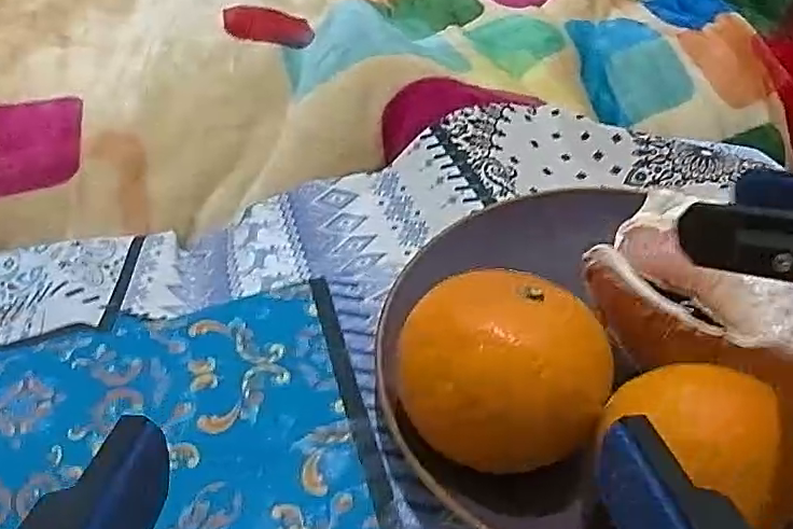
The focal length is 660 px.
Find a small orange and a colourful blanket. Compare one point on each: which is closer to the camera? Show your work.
Small orange: pixel (500, 355), depth ≈ 17.7 cm
Colourful blanket: pixel (63, 82), depth ≈ 48.0 cm
Depths: 17.7 < 48.0
Closer: small orange
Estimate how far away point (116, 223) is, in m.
0.42
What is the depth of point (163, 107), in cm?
46.2
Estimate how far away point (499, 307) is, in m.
0.19
